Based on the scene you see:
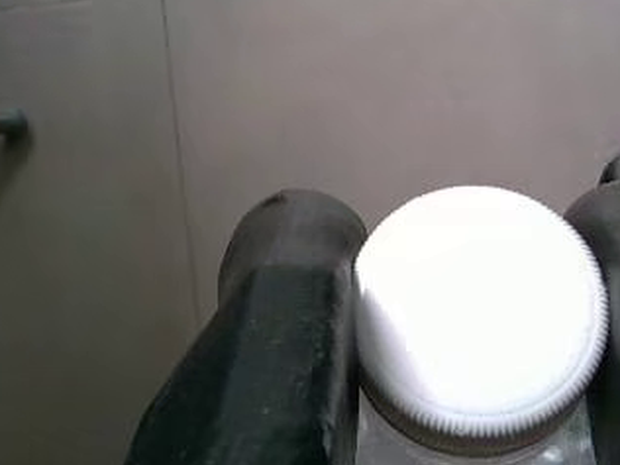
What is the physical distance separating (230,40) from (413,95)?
6.74 inches

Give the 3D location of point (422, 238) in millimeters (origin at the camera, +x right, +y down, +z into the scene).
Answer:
(12, 1, 86)

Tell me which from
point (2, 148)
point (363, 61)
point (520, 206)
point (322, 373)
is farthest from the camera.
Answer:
point (2, 148)

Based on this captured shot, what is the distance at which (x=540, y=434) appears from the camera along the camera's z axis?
0.078 meters

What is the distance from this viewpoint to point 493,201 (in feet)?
0.286

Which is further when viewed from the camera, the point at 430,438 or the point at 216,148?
the point at 216,148

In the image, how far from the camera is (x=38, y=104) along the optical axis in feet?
2.598

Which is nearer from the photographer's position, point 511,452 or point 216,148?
point 511,452

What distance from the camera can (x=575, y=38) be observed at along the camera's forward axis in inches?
23.75

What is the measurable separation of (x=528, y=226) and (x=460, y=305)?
0.040ft

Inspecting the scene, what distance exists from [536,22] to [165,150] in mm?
348

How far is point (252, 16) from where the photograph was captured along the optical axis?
692mm

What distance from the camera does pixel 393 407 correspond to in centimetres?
7.9

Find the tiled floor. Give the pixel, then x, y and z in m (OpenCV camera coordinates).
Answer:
(524,18), at (0.172, -0.172, 0.615)

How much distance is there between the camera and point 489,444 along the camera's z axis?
7.7 centimetres

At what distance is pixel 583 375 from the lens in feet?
0.247

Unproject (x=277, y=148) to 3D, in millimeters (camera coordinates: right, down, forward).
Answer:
(-27, -74, 700)

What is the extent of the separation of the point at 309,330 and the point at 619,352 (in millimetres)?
31
